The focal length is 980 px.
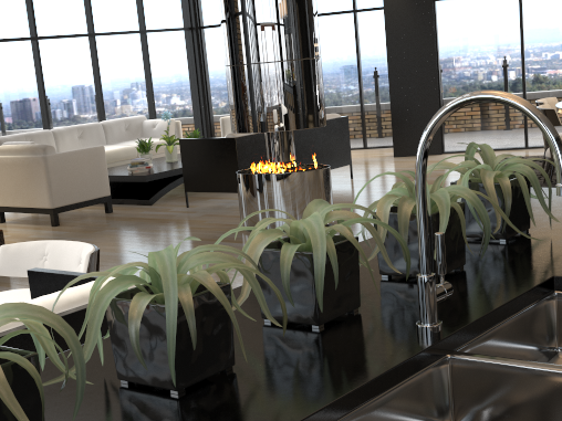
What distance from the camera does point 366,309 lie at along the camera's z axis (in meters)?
1.91

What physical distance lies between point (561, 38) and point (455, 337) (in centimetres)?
1161

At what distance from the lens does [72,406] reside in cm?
151

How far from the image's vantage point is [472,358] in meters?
1.67

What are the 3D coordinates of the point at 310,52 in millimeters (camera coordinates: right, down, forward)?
(249, -1344, 8381)

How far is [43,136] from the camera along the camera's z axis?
1260cm

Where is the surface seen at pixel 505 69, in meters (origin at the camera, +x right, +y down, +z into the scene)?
(2.92, -1.84, 12.86)

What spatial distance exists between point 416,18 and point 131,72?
419cm

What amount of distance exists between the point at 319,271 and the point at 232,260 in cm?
18

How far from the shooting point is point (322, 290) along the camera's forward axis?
1.73 m

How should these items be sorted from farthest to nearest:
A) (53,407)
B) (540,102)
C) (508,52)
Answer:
1. (508,52)
2. (540,102)
3. (53,407)

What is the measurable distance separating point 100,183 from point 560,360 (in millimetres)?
8948

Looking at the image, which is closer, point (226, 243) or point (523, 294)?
point (523, 294)

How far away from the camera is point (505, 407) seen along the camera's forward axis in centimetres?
164

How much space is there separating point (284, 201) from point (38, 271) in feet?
14.8

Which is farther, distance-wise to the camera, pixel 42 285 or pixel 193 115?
pixel 193 115

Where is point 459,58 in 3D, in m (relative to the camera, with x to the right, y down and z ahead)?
(2.36, -2.01, 13.00)

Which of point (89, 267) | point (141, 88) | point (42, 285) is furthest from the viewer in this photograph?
point (141, 88)

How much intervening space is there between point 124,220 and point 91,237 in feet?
2.78

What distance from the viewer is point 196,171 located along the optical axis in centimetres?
1042

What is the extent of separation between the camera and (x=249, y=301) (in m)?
2.06

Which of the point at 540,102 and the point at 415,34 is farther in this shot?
the point at 415,34

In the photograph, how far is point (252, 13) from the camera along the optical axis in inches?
328
